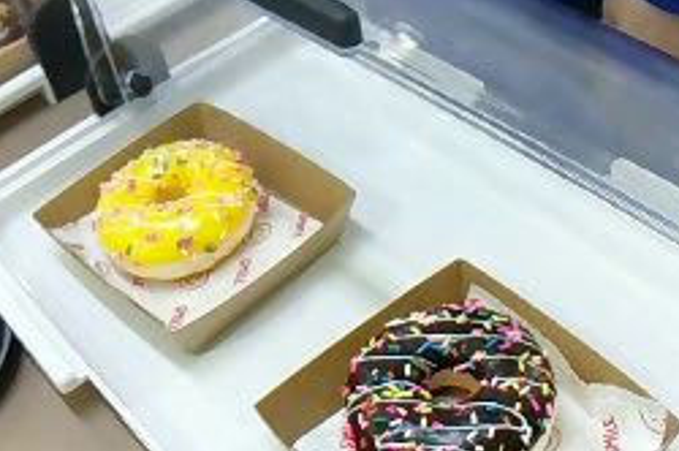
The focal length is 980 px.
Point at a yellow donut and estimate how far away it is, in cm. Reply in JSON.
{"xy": [177, 210], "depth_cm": 54.1}
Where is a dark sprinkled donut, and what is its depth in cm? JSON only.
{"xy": [449, 395], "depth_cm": 42.2}
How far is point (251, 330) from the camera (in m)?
0.511
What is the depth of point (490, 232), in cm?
52.7
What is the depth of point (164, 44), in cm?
63.7
